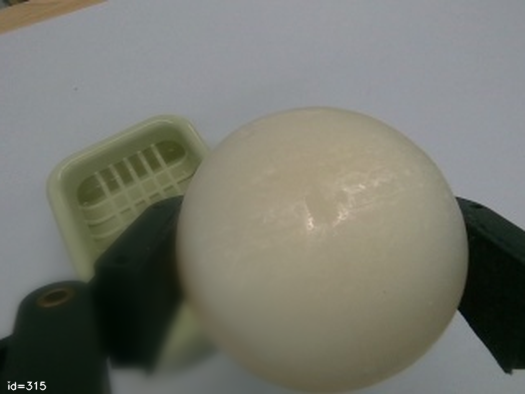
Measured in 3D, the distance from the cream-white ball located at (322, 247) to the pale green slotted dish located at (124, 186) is 16.6 centimeters.
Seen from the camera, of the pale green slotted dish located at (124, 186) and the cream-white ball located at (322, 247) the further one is the pale green slotted dish.
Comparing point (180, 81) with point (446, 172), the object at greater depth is point (180, 81).
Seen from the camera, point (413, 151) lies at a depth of 7.7 centimeters.
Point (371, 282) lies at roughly 6.5 centimeters from the camera.
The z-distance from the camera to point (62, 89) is 26.2 centimeters.
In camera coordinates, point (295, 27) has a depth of 28.9 centimeters.
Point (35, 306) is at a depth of 6.3 centimeters.
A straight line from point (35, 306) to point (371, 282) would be 6.0 centimeters long.
